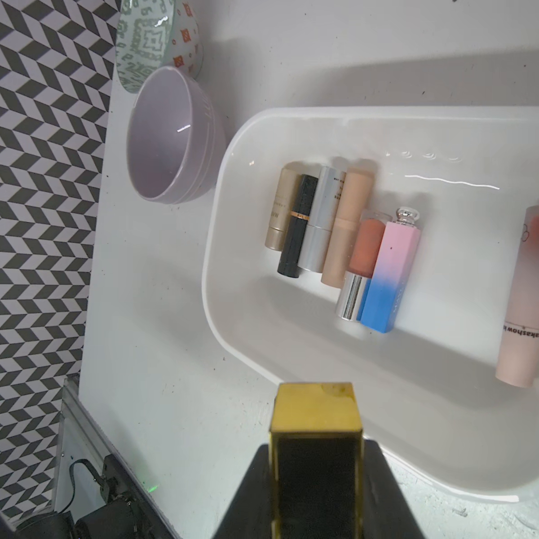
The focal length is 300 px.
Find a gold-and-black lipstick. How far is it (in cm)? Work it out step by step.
Position in the image: (315, 420)
Opposite edges: (269, 461), (363, 461)
Size in pixels = 363 - 269 = 94 px
Physical size ≈ 2.3 cm
Depth = focal length · physical size / size in pixels = 300 · 2.3 / 94 = 7.3 cm
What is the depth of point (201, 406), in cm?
34.7
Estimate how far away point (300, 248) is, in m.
0.248
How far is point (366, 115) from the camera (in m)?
0.172
